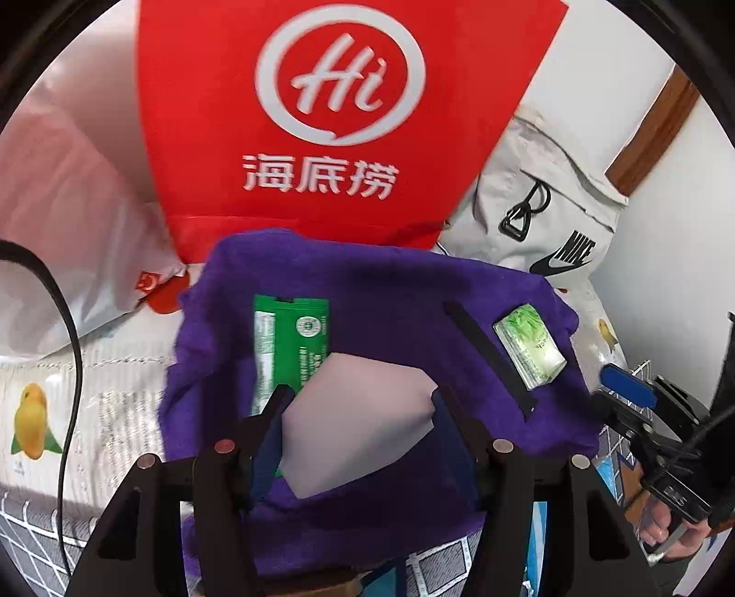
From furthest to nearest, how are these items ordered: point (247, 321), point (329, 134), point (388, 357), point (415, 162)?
point (388, 357), point (247, 321), point (415, 162), point (329, 134)

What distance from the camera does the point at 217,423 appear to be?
5.25 inches

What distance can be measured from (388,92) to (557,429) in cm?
31.7

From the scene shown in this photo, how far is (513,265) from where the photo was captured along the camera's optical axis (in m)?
0.267

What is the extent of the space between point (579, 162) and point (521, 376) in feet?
0.779

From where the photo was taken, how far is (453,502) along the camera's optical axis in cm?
16.1

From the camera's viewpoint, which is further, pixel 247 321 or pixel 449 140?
pixel 247 321

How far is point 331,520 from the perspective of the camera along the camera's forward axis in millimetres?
138

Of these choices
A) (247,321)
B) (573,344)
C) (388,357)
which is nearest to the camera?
(247,321)

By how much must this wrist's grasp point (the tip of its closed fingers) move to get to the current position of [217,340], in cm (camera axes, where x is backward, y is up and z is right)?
(-1.9, 2.2, -8.5)

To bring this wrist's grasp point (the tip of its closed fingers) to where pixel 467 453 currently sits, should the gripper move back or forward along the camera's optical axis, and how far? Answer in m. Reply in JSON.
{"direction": "back", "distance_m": 0.059}

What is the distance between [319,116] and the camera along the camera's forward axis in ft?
0.398

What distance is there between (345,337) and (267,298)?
0.212ft

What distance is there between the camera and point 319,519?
0.136 m

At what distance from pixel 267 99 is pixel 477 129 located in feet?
0.410

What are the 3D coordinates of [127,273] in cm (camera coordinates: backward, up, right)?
(-15.3, 3.4, -17.3)

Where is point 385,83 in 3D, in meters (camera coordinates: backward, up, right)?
(-0.108, 0.122, 0.012)

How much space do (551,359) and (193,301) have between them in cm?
30.1

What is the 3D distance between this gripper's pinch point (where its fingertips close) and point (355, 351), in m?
0.075

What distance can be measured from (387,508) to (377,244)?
196 millimetres

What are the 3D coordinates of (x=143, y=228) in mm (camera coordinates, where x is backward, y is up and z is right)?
(-162, 70, -170)

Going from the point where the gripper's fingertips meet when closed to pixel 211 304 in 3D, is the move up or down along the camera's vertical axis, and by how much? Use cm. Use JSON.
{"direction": "up", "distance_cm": 4.4}

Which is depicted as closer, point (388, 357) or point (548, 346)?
point (388, 357)

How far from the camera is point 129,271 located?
154mm

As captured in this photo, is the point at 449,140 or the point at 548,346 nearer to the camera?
the point at 449,140

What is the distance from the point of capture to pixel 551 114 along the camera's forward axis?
0.165 meters

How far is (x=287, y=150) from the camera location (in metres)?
0.137
